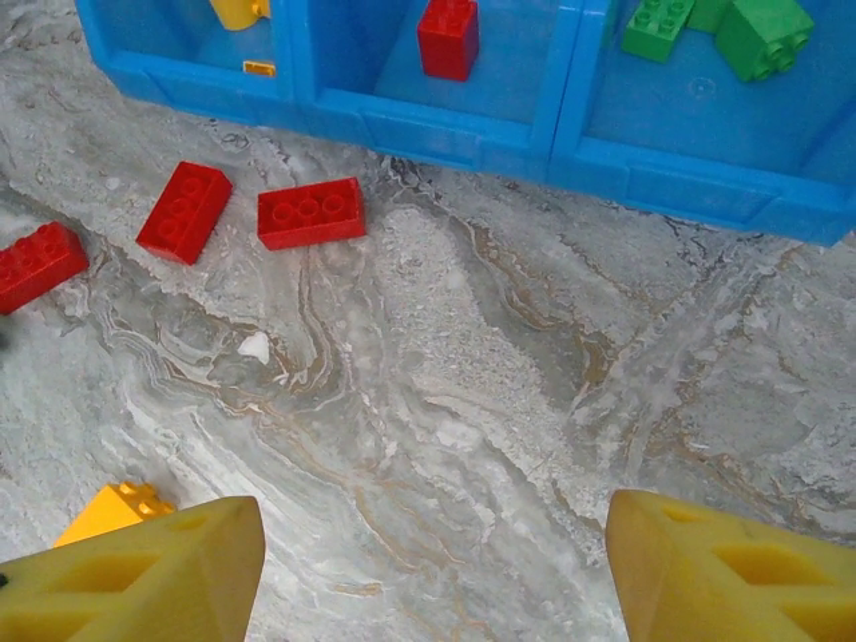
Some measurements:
Lining up the fingers on the red lego at (448, 35) means moving them 12 mm to the right and 96 mm up.
Looking down the gripper's axis, the fingertips are behind the red lego at (448, 35) by 309 mm.
